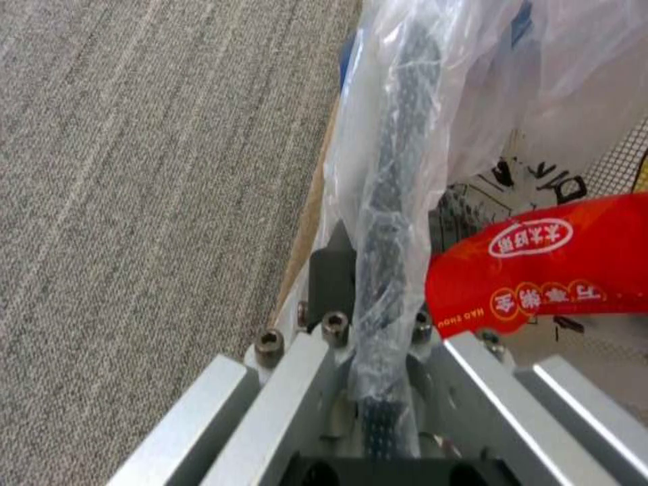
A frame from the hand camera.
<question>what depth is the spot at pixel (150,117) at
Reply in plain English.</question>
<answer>Measured from the camera, the spot at pixel (150,117) is 0.441 metres away.</answer>
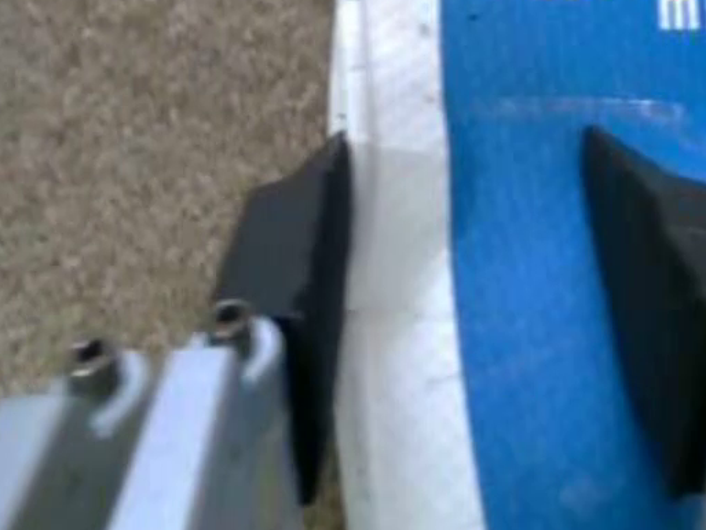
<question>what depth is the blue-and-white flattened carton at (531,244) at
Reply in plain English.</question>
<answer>Measured from the camera, the blue-and-white flattened carton at (531,244) is 0.121 metres away.</answer>
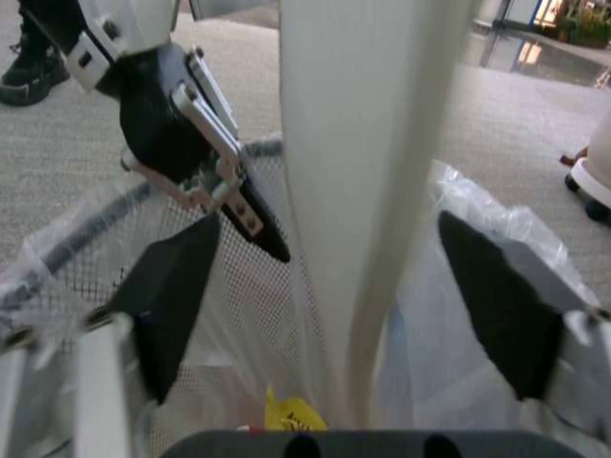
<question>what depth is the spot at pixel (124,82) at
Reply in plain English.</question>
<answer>Measured from the camera, the spot at pixel (124,82) is 0.130 metres away.</answer>
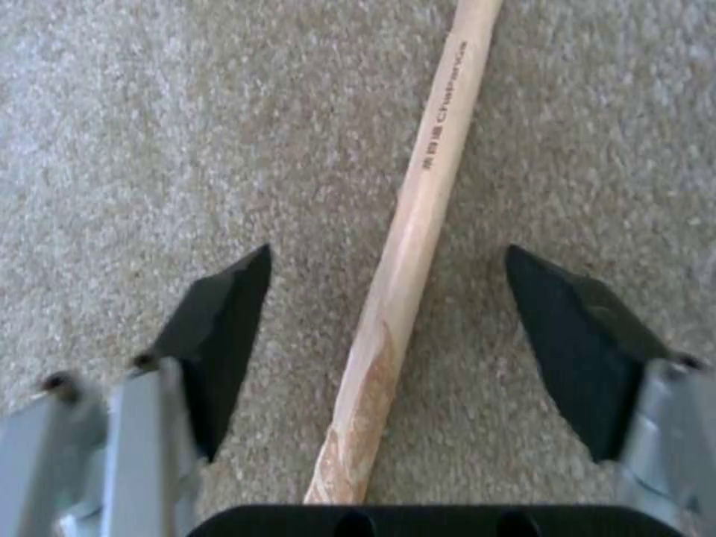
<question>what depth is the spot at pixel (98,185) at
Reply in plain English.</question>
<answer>Measured from the camera, the spot at pixel (98,185) is 0.165 metres away.</answer>
